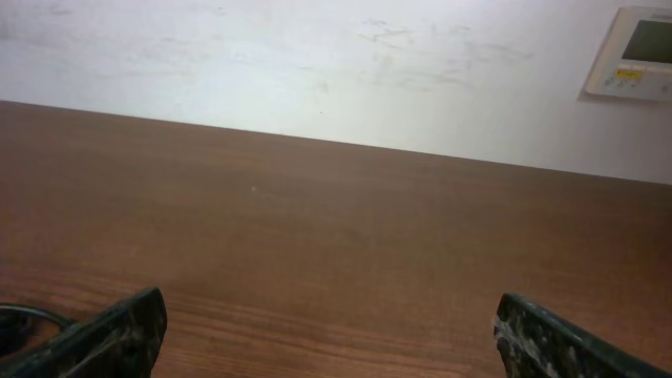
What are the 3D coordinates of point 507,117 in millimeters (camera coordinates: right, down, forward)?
(294, -119, 572)

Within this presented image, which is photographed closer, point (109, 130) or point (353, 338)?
point (353, 338)

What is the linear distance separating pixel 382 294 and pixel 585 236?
0.999 feet

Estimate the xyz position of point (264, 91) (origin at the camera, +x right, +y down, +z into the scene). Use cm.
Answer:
(-12.1, -16.7, 59.7)

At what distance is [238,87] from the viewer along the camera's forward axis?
59.8 cm

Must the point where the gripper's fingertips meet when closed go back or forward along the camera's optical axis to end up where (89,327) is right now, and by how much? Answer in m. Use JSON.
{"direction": "back", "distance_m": 0.025}

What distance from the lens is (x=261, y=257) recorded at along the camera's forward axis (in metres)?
0.350

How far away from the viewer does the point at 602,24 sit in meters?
0.493

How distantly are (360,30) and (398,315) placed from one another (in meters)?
0.427

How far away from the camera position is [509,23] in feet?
1.657

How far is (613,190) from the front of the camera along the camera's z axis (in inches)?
22.06

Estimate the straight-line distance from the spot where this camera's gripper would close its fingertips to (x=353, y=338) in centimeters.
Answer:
20.4

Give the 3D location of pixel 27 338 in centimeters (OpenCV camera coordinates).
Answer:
(-22.8, 11.3, 25.3)

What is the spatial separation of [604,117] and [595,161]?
81 millimetres

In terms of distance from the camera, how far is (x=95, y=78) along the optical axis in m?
0.617

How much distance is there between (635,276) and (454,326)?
24.7cm

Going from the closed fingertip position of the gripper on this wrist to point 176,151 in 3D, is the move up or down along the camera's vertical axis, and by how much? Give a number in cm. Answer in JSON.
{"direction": "up", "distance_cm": 9.1}

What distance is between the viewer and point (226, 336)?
0.883 ft

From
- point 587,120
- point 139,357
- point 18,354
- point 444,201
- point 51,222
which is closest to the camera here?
point 139,357

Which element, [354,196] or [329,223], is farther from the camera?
[354,196]

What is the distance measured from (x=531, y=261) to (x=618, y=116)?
35.6cm

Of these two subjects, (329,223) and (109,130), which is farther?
(109,130)

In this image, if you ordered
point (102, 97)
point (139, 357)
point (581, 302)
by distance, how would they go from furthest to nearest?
point (102, 97), point (581, 302), point (139, 357)

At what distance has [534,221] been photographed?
458 millimetres

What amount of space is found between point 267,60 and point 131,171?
274mm

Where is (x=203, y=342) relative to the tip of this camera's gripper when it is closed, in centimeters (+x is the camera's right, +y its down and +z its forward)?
(-10.0, 8.5, 16.7)

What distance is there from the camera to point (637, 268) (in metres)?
0.391
